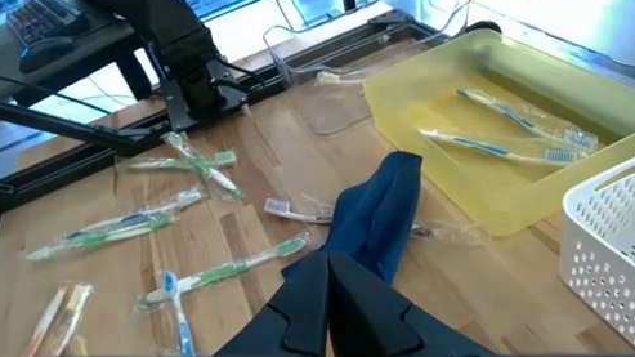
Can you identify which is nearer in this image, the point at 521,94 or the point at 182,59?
the point at 521,94

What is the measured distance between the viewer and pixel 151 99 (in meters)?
0.763

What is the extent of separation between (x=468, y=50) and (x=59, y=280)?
0.592 meters

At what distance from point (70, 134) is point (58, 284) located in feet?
0.773

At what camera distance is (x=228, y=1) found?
137.45 inches

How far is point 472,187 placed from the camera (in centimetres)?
39.1

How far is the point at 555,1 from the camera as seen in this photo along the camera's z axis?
2.475 metres

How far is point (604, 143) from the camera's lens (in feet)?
1.472

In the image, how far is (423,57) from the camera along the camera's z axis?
552mm

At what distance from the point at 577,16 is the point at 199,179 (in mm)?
2483

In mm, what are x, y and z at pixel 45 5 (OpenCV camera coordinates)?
(-745, -472, 1107)

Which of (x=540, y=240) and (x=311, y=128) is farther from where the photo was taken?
(x=311, y=128)

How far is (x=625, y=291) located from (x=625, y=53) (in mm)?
2156

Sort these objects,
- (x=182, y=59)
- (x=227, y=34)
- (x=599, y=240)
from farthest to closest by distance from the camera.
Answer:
(x=227, y=34) > (x=182, y=59) > (x=599, y=240)

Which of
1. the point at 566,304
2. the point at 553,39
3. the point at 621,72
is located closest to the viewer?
the point at 566,304

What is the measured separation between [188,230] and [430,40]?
1.579 ft

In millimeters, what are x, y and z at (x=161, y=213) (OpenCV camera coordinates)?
(-201, 45, 523)

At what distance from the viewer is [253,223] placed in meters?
0.479

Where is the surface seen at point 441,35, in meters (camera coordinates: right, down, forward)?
(0.193, -0.225, 0.678)

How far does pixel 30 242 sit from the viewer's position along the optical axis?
0.539 m

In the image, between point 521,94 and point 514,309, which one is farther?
point 521,94

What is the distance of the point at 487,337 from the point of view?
13.05 inches

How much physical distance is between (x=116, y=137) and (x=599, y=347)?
630 millimetres
